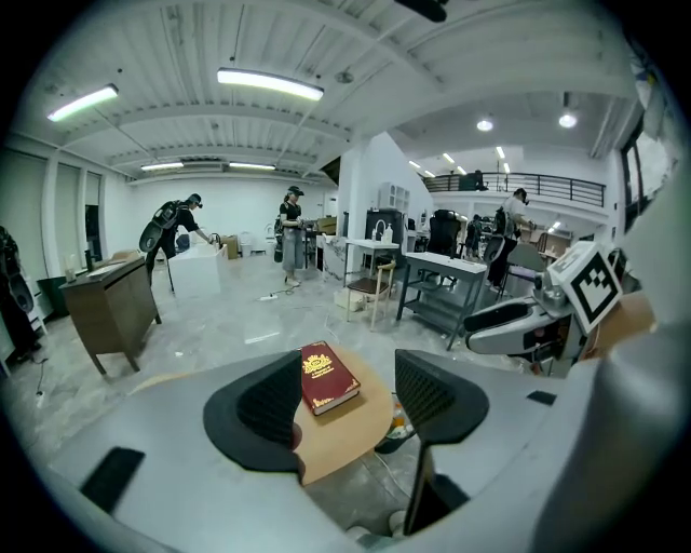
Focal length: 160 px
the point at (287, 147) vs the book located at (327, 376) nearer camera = the book located at (327, 376)
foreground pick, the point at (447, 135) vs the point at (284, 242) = the point at (284, 242)
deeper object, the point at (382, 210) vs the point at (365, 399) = the point at (382, 210)
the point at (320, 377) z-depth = 0.5 metres
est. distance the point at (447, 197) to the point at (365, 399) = 7.8 metres
